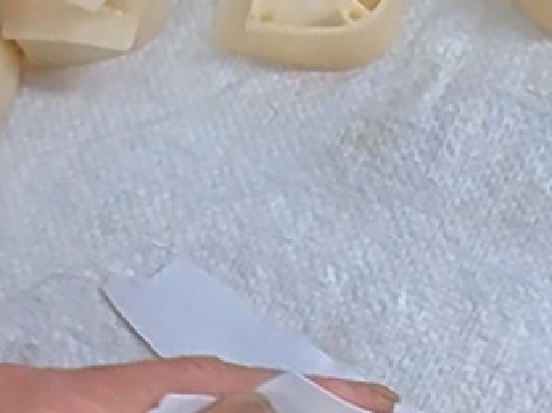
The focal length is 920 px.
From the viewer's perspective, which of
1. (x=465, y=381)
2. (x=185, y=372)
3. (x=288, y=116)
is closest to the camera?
(x=185, y=372)

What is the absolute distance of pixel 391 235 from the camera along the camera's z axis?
0.307 metres

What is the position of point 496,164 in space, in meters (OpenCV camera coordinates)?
(0.075, -0.014, 0.313)

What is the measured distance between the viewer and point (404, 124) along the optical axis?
31.7 cm

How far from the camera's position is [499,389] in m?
0.289

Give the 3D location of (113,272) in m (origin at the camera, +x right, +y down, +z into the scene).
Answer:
(-0.053, 0.022, 0.301)

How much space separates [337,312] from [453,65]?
0.098 m

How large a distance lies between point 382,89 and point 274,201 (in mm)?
55

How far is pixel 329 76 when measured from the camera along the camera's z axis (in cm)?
32.5

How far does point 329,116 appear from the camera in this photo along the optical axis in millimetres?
319

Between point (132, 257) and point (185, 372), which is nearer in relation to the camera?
point (185, 372)

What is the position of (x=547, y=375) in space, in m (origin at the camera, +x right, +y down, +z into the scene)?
(0.087, 0.054, 0.290)

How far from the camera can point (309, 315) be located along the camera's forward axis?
0.297 metres

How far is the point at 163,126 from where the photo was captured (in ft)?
1.052

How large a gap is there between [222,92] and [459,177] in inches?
3.41

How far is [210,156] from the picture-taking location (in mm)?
316

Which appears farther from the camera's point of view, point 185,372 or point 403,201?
point 403,201

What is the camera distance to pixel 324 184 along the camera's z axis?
313mm

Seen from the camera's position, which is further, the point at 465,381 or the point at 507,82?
the point at 507,82

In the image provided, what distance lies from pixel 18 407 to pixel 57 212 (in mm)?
153

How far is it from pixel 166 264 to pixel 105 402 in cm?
13.4

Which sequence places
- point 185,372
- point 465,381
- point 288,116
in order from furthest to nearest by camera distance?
point 288,116, point 465,381, point 185,372

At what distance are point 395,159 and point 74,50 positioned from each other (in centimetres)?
11.8
